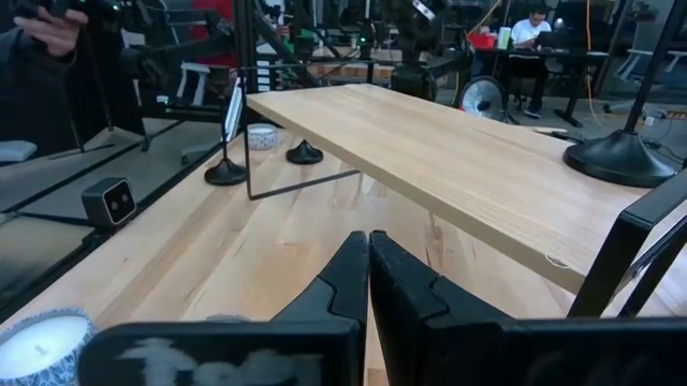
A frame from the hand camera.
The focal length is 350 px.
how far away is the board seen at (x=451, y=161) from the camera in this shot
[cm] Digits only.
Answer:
26.4
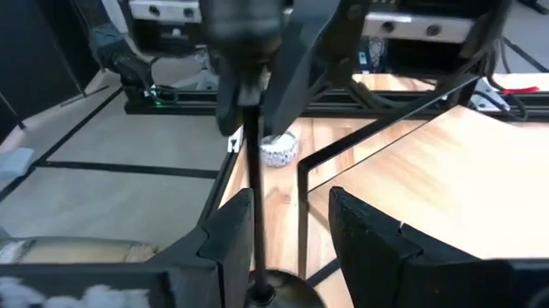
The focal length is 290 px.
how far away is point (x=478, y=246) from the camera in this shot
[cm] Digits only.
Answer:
17.0
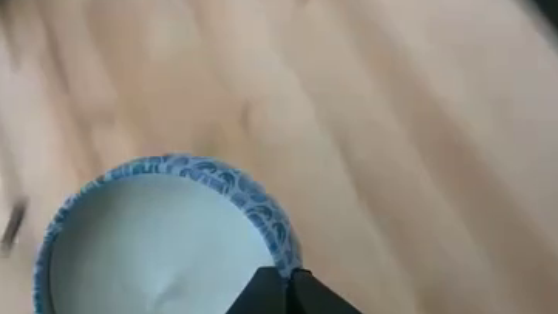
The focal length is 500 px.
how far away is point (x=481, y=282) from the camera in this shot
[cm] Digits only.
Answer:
27.6
